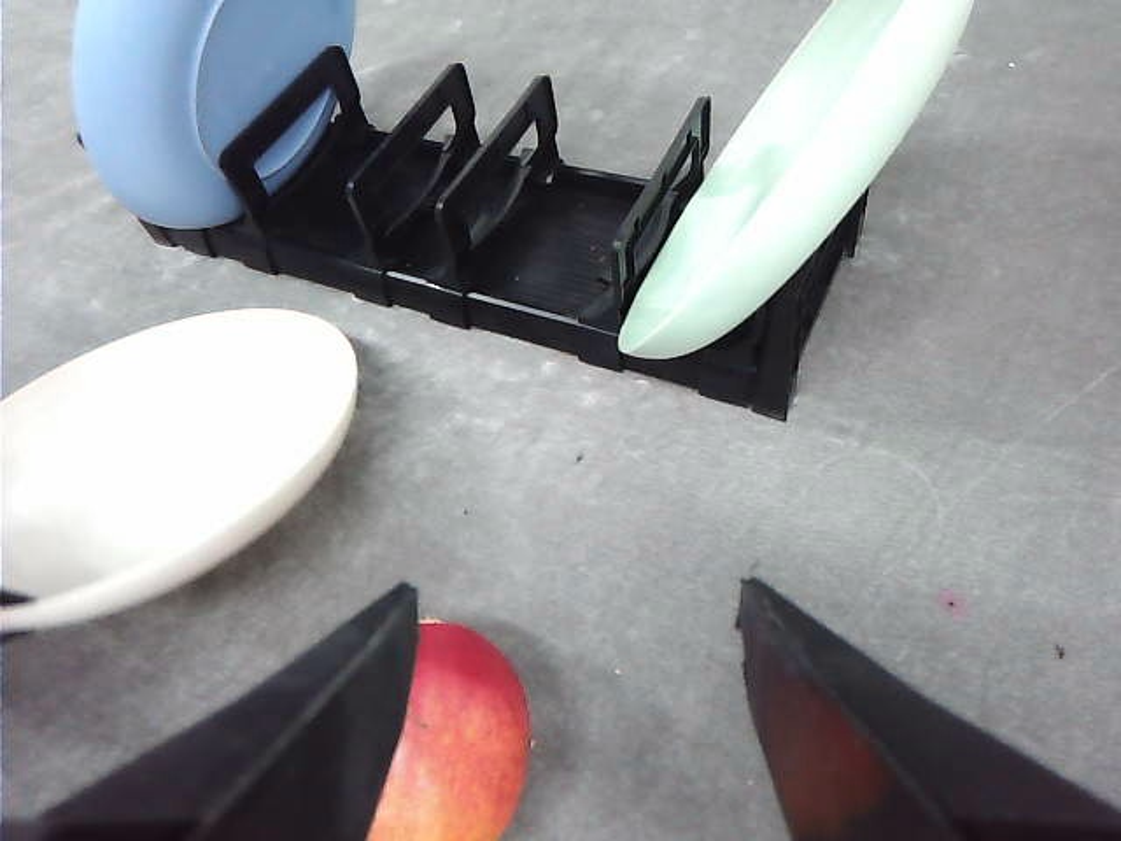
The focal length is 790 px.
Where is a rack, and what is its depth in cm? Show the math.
Pixel: (468, 232)
Edge pixels: (475, 327), (546, 77)
Size in the image = √((546 - 475)² + (327 - 77)²) = 260 px
True size ≈ 13.0 cm
Distance = focal length × true size / size in the image = 790 × 13.0 / 260 = 39.5 cm
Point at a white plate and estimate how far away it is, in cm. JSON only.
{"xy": [158, 451], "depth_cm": 38.4}
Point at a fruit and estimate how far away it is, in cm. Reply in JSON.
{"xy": [461, 761], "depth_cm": 23.0}
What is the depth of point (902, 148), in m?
0.444
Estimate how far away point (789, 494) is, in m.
0.330
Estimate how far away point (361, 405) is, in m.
0.394
